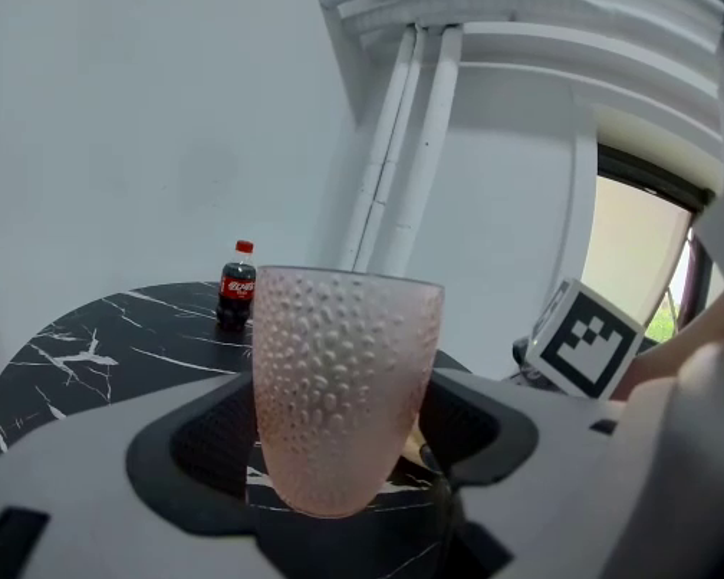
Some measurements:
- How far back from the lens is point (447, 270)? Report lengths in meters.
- I'd say 0.849 meters.
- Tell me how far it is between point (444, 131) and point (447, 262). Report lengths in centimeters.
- approx 49.4 centimeters
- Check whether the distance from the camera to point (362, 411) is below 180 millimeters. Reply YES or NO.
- YES.
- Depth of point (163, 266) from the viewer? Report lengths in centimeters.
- Approximately 49.7 centimeters.
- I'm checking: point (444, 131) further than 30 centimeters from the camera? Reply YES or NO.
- YES.
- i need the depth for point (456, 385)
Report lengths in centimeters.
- Roughly 9.8 centimeters from the viewpoint.
